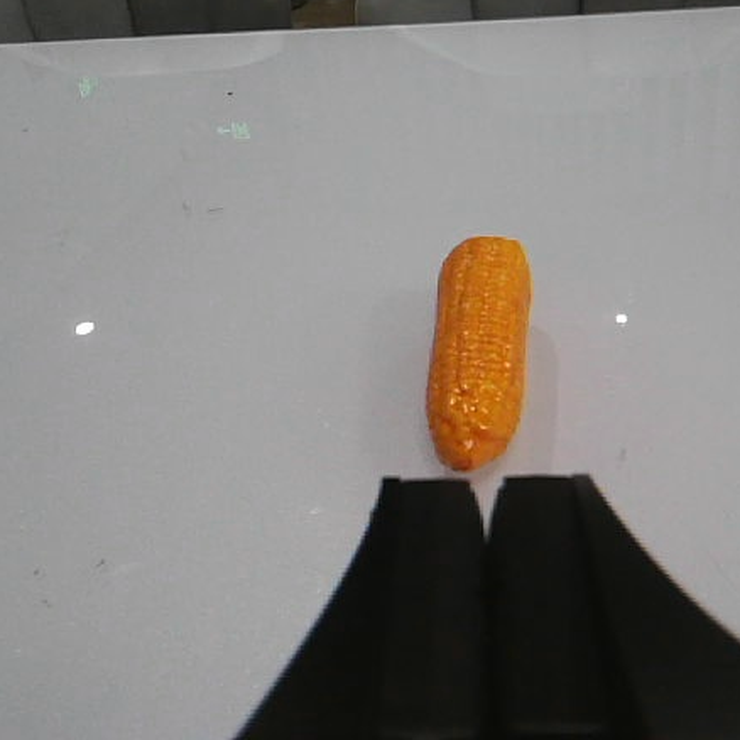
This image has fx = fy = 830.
**Question:** The corn at <485, 284> less wide than 0.02 meters? Reply YES or NO.
**Answer:** NO

**Question:** Can you tell how far the corn at <485, 284> is from the camera?
**Answer:** ~0.360 meters

